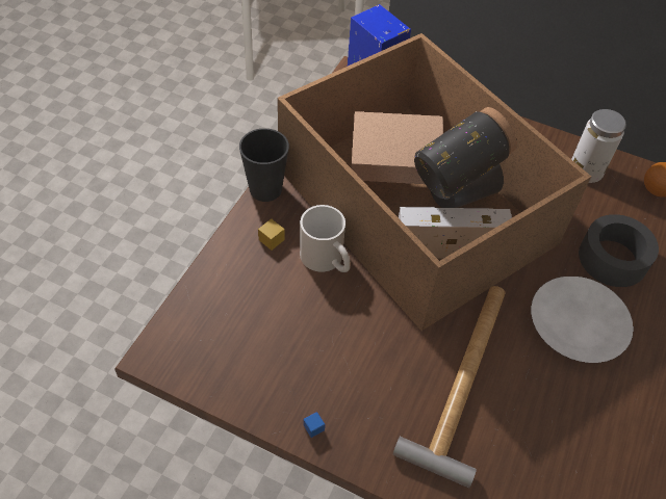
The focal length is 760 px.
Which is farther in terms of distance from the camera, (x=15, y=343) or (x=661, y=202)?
(x=15, y=343)

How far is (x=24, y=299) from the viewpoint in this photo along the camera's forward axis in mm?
2170

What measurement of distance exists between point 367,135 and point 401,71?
0.611 ft

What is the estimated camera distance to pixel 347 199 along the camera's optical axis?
46.30 inches

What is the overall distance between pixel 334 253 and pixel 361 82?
1.044 feet

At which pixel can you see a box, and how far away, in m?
(391, 145), 1.234 m

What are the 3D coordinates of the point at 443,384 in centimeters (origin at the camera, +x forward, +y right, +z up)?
(112.0, 16.2, -19.8)

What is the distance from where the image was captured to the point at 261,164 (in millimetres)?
1218

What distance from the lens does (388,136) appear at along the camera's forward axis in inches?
48.95

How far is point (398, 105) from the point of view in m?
1.43

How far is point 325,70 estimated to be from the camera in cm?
281.1

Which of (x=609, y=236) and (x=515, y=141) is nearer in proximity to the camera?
(x=515, y=141)

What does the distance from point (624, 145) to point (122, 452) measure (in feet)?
4.67

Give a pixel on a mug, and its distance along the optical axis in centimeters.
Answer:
(323, 250), 118.0 centimeters

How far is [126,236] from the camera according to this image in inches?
91.32

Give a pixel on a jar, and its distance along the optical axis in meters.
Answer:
(599,142), 1.284 meters

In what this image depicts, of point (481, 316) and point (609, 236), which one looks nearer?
point (481, 316)

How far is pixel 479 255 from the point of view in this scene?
3.588ft

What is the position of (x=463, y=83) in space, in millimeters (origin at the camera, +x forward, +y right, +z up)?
(1285, 220, 279)

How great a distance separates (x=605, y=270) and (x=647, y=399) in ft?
0.69
